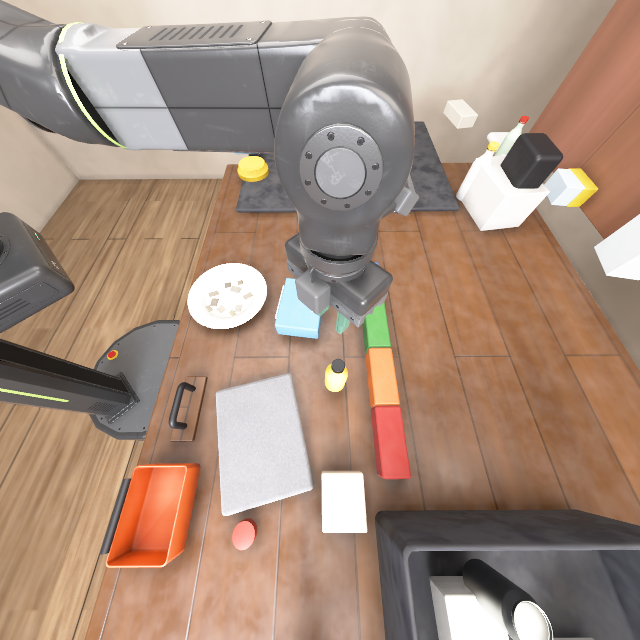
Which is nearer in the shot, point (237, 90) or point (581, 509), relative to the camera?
point (237, 90)

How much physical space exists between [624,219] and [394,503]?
1.072 metres

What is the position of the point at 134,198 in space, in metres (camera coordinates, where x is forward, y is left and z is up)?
(2.040, 1.589, 1.041)

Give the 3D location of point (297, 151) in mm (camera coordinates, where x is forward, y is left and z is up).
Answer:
(124, 12, 88)

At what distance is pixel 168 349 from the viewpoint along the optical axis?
113.6 cm

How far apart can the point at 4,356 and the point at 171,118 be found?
2.879ft

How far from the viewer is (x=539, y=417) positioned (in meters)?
0.537

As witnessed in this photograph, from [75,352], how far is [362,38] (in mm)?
1964

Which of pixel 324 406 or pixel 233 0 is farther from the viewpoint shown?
pixel 233 0

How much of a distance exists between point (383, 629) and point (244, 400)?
0.450 meters

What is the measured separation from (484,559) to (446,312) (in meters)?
0.510

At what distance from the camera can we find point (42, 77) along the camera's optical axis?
166 millimetres

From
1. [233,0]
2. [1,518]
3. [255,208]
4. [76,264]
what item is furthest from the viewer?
[76,264]

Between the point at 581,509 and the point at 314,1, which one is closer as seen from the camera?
the point at 581,509

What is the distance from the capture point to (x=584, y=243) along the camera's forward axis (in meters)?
1.592

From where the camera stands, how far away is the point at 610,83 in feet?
2.518

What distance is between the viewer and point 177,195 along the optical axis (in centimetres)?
205.6

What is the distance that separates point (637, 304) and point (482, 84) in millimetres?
1671

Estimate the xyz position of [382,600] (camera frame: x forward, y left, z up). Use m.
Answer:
(0.397, -0.104, -0.468)

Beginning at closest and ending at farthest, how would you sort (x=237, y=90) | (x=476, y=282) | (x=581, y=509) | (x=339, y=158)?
(x=339, y=158) < (x=237, y=90) < (x=581, y=509) < (x=476, y=282)

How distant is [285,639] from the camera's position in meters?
0.385

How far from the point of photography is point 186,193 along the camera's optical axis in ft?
6.787

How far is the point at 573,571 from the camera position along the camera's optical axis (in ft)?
1.360
